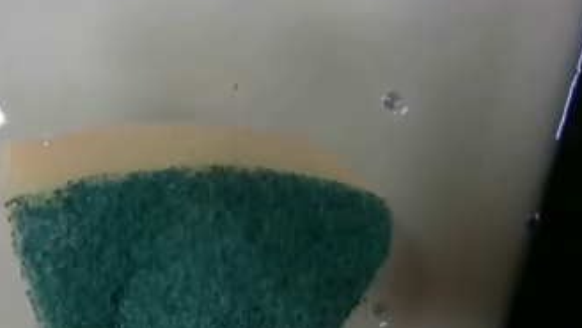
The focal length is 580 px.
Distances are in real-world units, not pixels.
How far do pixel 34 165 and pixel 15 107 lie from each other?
0.044 feet

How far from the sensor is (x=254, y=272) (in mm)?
88

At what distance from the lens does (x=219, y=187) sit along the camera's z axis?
8.9 centimetres

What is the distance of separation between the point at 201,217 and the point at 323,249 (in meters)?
0.020

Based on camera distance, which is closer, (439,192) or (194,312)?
(194,312)

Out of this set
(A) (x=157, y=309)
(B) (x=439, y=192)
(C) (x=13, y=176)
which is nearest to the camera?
(A) (x=157, y=309)

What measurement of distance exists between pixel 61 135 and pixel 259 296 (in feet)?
0.199

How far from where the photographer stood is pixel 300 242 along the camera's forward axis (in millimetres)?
91

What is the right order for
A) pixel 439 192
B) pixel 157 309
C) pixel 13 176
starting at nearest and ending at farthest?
pixel 157 309 → pixel 13 176 → pixel 439 192

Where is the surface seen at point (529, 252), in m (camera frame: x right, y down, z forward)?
(0.054, 0.021, 0.140)

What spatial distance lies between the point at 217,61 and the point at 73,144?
3.6 cm

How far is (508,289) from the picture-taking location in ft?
0.463

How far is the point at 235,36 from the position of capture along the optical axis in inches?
4.92

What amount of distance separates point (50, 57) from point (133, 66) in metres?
0.018

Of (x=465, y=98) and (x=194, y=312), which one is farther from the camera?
(x=465, y=98)

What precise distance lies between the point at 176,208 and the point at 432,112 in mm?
70

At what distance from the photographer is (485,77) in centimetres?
13.6

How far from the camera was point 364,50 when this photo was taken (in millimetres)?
131

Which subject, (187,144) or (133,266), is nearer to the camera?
(133,266)

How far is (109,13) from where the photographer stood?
0.392ft

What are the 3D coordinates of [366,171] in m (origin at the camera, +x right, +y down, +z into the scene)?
(0.016, 0.002, 0.133)

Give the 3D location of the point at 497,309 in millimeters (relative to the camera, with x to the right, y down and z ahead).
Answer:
(48, 34, 141)

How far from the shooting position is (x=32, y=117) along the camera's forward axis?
0.118 meters
